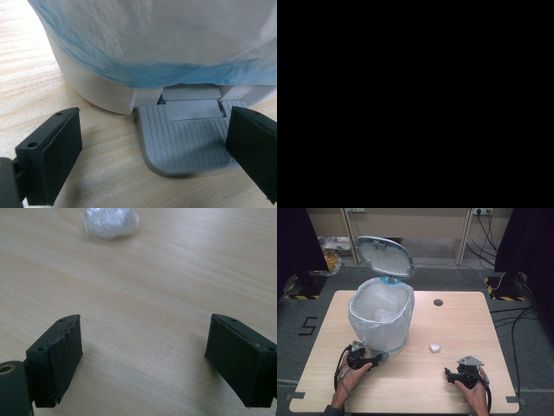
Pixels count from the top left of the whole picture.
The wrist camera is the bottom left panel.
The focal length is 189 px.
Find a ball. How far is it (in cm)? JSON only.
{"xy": [111, 223], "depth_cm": 15.8}
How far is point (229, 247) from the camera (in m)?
0.152
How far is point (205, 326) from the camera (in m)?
0.118
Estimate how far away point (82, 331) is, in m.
0.118
